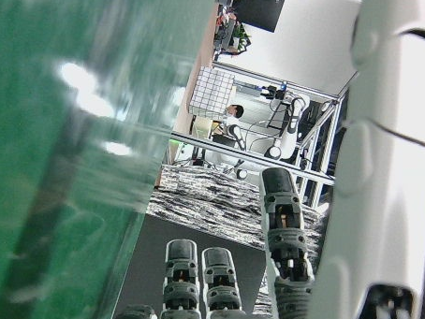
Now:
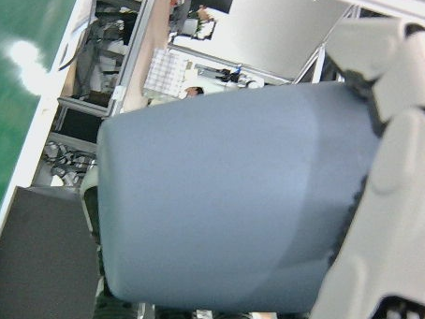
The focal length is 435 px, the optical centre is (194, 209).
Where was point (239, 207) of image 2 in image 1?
out of view
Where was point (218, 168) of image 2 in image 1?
out of view
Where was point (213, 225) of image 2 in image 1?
out of view
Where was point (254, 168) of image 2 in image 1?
out of view
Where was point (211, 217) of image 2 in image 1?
out of view
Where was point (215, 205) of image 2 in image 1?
out of view
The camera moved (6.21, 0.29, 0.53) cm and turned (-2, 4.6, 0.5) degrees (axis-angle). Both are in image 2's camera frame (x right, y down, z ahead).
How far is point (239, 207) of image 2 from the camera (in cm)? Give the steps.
In image 1: out of view, so can't triangulate
Estimated depth ~ 9.6 cm
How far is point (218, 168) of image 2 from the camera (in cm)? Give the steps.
In image 1: out of view, so can't triangulate
Estimated depth ~ 9.6 cm
